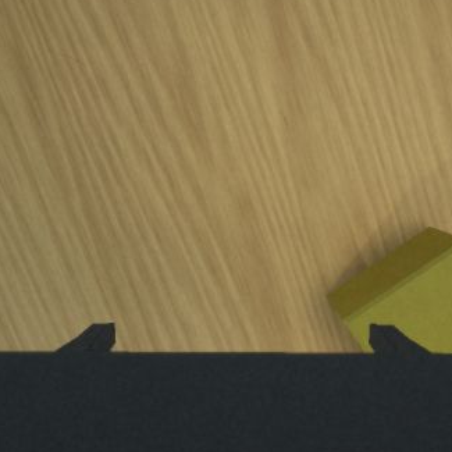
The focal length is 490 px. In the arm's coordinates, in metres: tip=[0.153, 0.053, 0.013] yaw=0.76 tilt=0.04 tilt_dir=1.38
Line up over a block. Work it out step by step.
Block: at (427, 296)
Going straight down, the gripper lands at: (236, 272)
Gap right in the image ≈ 0.067 m
Gap up in the image ≈ -0.001 m
Image right, in the arm's axes = (cos(yaw), sin(yaw)) = (cos(0.76), sin(0.76)) = (0.725, 0.689)
Image up, in the arm's axes = (-sin(yaw), cos(yaw)) = (-0.689, 0.725)
Move = gap right · image right + gap up · image up = 0.067 · (0.725, 0.689) + (-0.001) · (-0.689, 0.725) = (0.049, 0.045) m
New position = tip + move = (0.153, 0.053) + (0.049, 0.045) = (0.202, 0.098) m
Distance to move = √(0.049² + 0.045²) = 0.067 m
Already lined up (within 0.02 m)? 0.067 ≥ 0.02, so no
